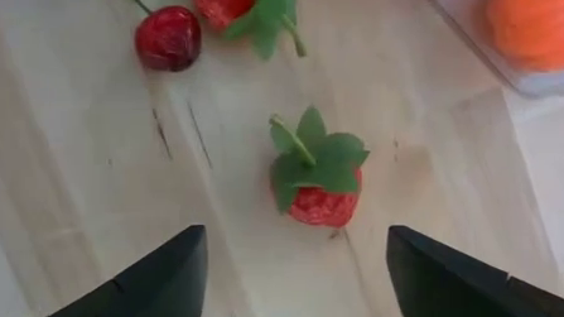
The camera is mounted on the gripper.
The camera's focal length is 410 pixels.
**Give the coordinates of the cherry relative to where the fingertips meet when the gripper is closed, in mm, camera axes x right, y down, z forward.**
(-43, -61, 21)

